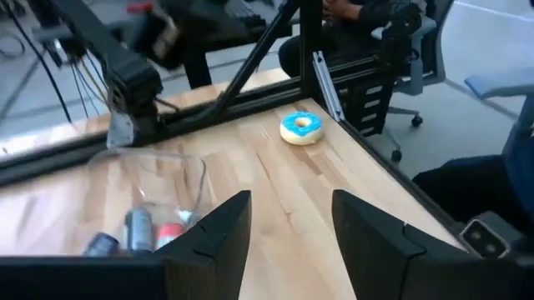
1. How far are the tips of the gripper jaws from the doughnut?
43.0 centimetres away.
